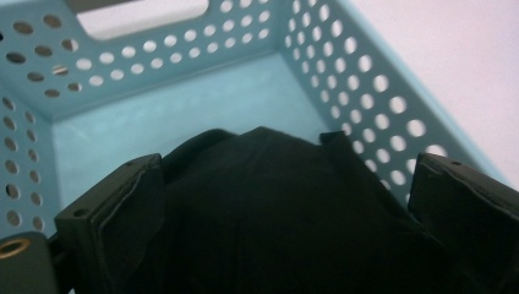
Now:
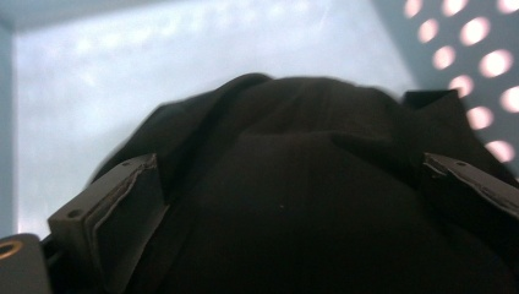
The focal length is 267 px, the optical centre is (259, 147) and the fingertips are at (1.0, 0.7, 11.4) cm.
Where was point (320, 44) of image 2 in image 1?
[262, 107]
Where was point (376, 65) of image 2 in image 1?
[301, 117]
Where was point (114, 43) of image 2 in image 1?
[121, 121]
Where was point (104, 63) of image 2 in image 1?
[116, 135]
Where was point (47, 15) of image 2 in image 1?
[75, 109]
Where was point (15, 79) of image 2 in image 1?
[55, 154]
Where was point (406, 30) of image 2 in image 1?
[315, 94]
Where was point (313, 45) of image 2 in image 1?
[258, 109]
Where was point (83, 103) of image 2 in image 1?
[105, 166]
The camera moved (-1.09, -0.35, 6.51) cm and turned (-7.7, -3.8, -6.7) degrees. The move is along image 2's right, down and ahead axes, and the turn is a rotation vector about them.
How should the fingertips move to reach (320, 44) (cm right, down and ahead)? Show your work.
Same point in image 1: (262, 107)
Lens distortion: small
Without the rotation = (262, 107) rotated by (7.7, 3.8, 6.7) degrees = (287, 71)
Disparity in x = 287 - 320 = -33 px
Pixels from centre = 287 - 259 = 28 px
Depth = (focal length × move right - pixels from centre × move ahead) / disparity = (267 × (-1.09) - 28 × 6.51) / (-33) = (-291.03 - 182.28) / (-33) = -473.31 / (-33) = 14.3 cm
Right of the camera = (x - centre x) × depth / focal length = (320 - 259) × 14.3 / 267 = 3.3 cm
Down from the camera = (y - centre y) × depth / focal length = (44 - 147) × 14.3 / 267 = -5.5 cm
From the fingertips = (right, down, depth) - fingertips = (3.3, -5.5, 14.3) - (1.0, 0.7, 11.4) = (2.3, -6.2, 2.9) cm
Is that point where the fingertips would close? no
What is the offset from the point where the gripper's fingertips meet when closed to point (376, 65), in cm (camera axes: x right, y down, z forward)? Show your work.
Same point in image 1: (301, 117)
Lens distortion: small
Without the rotation = (301, 117) rotated by (7.7, 3.8, 6.7) degrees = (326, 86)
Disparity in x = 326 - 376 = -50 px
Pixels from centre = 326 - 259 = 67 px
Depth = (focal length × move right - pixels from centre × move ahead) / disparity = (267 × (-1.09) - 67 × 6.51) / (-50) = (-291.03 - 436.17) / (-50) = -727.2 / (-50) = 14.5 cm
Right of the camera = (x - centre x) × depth / focal length = (376 - 259) × 14.5 / 267 = 6.4 cm
Down from the camera = (y - centre y) × depth / focal length = (65 - 147) × 14.5 / 267 = -4.5 cm
From the fingertips = (right, down, depth) - fingertips = (6.4, -4.5, 14.5) - (1.0, 0.7, 11.4) = (5.4, -5.2, 3.1) cm
Is that point where the fingertips would close? no
